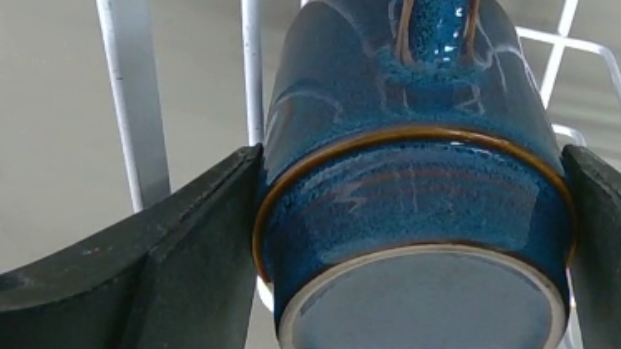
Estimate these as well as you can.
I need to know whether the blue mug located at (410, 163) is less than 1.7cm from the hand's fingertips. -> Nope
